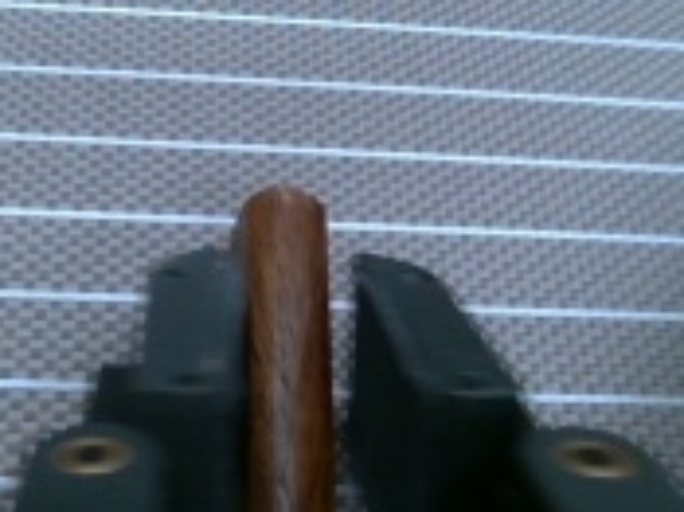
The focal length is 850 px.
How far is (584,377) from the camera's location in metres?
0.128

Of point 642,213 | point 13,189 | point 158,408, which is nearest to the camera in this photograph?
point 158,408

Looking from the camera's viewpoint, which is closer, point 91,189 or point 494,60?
point 91,189

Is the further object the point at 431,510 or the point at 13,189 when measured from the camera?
the point at 13,189

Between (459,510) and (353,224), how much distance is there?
0.061 m

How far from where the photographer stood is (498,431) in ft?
0.249

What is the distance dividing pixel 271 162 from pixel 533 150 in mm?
43

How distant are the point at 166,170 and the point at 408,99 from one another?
43 millimetres

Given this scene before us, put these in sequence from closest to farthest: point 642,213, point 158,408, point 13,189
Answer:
point 158,408 → point 13,189 → point 642,213

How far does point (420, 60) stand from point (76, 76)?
0.190ft

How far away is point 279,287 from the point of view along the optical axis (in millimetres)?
98

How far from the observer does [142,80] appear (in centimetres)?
13.5

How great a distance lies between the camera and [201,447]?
7.3 centimetres

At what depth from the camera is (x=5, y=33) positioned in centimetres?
13.4

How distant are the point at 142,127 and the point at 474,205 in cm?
5.3

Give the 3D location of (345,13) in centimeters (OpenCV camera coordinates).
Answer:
(0.0, -4.2, 15.0)

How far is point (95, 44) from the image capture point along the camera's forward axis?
0.448 feet

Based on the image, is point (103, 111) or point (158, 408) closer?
point (158, 408)

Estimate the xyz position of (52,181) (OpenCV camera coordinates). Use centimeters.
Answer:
(-4.4, -1.1, 12.4)

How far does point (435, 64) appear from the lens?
149mm

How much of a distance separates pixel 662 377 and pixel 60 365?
8.6cm

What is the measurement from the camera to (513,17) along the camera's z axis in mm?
157

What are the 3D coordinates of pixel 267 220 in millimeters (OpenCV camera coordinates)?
(-9, -4, 101)
